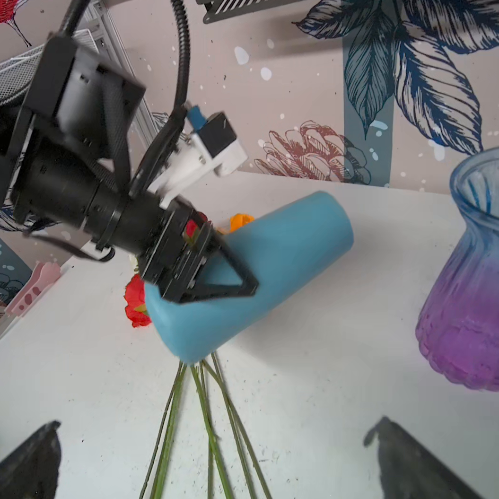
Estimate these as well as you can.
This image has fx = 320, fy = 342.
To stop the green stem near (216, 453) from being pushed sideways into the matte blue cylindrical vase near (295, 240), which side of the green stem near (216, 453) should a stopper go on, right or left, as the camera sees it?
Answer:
right
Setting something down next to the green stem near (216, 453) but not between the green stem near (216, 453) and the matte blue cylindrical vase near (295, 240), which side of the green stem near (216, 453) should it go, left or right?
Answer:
left
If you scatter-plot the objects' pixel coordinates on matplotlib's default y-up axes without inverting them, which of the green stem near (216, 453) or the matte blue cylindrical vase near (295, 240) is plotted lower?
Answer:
the matte blue cylindrical vase
